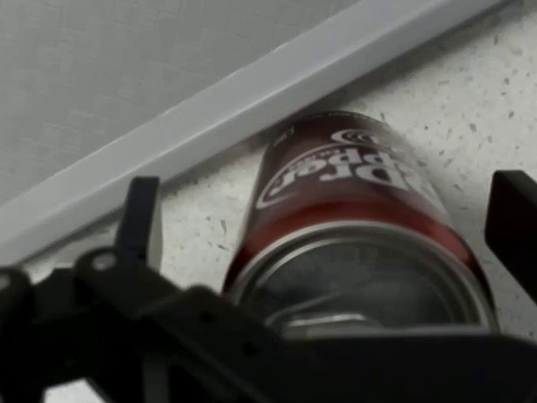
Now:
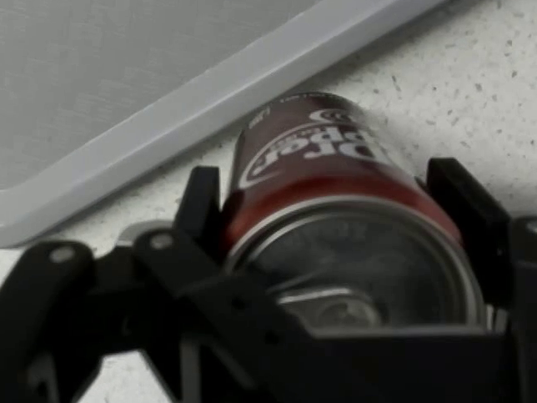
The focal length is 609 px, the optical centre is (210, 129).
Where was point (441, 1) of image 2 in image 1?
[434, 35]
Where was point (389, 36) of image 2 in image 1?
[378, 70]
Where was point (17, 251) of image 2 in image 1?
out of view
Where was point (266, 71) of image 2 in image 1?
[245, 105]
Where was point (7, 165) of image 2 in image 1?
out of view
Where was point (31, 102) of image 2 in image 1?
out of view
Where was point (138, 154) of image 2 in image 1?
[106, 191]
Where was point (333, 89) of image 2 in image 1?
hidden
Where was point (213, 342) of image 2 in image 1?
on the gripper
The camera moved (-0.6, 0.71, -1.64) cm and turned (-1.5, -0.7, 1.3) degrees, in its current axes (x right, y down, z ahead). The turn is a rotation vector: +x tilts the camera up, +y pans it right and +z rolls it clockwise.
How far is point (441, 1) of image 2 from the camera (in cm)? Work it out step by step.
Match in image 1: (434, 35)
Lens distortion: small
Without the rotation = (434, 35) rotated by (1.5, 0.7, -1.3) degrees = (441, 13)
Parallax in y = 13 - 1 = 12 px
Pixels from centre = 13 - 129 = -116 px
Depth = (focal length * move down - pixels from centre * move ahead) / parallax = (609 * 0.71 - (-116) * (-1.64)) / 12 = (432.39 - 190.24) / 12 = 242.15 / 12 = 20.2 cm
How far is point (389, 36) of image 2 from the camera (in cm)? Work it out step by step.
Match in image 1: (378, 70)
Lens distortion: small
Without the rotation = (378, 70) rotated by (1.5, 0.7, -1.3) degrees = (385, 50)
Parallax in y = 50 - 36 = 14 px
Pixels from centre = 50 - 129 = -79 px
Depth = (focal length * move down - pixels from centre * move ahead) / parallax = (609 * 0.71 - (-79) * (-1.64)) / 14 = (432.39 - 129.56) / 14 = 302.83 / 14 = 21.6 cm
